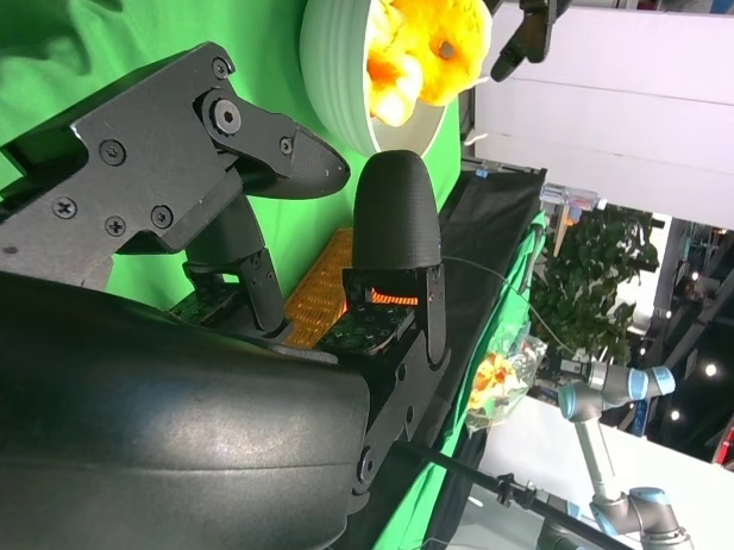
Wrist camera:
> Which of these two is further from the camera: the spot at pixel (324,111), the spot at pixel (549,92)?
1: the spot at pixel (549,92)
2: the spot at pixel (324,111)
1
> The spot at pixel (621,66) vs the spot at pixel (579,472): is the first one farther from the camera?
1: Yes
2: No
1
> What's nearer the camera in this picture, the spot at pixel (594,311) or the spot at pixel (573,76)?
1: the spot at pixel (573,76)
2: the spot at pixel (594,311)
1
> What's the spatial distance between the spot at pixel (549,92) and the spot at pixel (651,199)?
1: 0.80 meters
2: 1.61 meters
1
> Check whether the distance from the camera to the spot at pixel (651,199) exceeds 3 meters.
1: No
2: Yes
1
